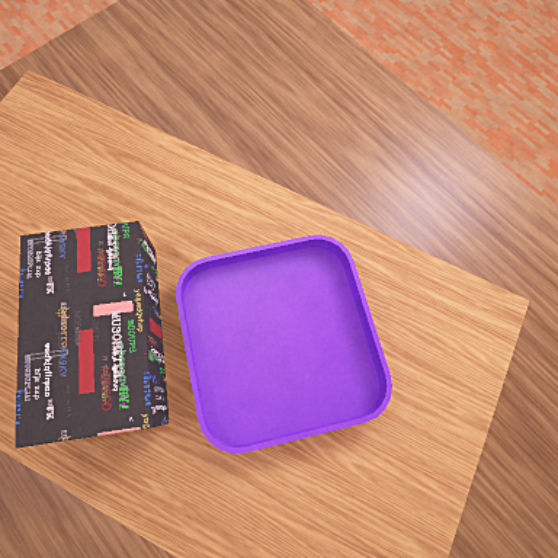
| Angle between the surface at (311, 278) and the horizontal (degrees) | 0 |
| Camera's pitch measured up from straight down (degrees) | 18 |
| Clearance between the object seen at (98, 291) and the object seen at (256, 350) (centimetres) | 2.0 |
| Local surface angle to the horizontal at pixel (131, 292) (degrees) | 0 |
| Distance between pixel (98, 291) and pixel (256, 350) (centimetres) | 15.5 |
